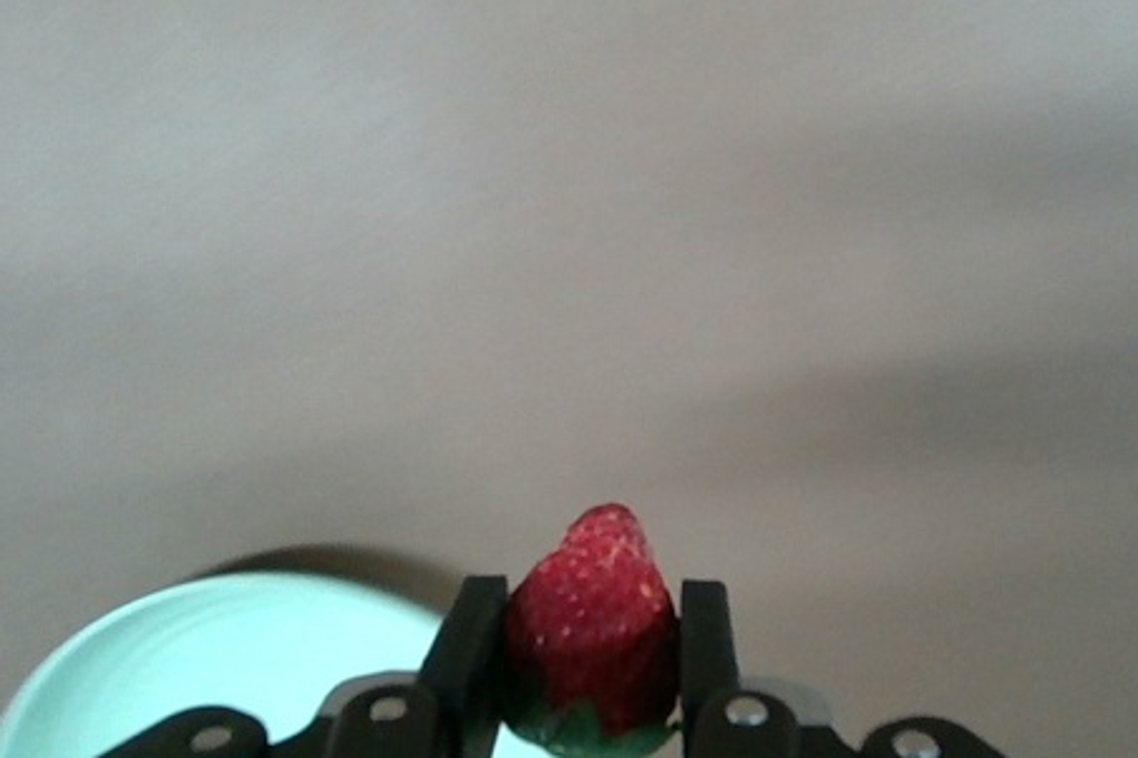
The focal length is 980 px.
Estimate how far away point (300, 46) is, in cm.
29.1
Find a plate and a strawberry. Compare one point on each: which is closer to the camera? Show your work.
Plate: at (142, 683), depth ≈ 32.1 cm
Strawberry: at (592, 625), depth ≈ 14.0 cm
Depths: 14.0 < 32.1
Closer: strawberry
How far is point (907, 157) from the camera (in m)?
0.292
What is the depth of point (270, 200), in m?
0.299
